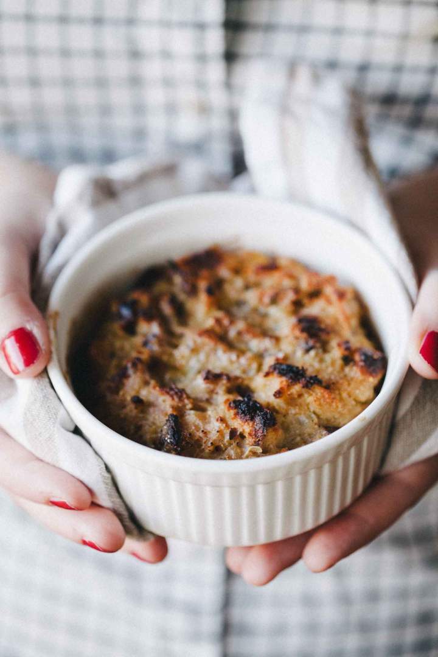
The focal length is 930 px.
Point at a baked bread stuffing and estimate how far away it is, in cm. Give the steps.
Pixel: (230, 356)
Edges: (75, 367), (377, 349)
Size in pixels = √((377 − 75)² + (367 − 349)²) = 303 px
True size ≈ 10.6 cm
Distance = focal length × true size / size in pixels = 930 × 10.6 / 303 = 32.5 cm
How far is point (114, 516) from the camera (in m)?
0.309
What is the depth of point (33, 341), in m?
0.302
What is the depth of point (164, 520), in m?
0.306
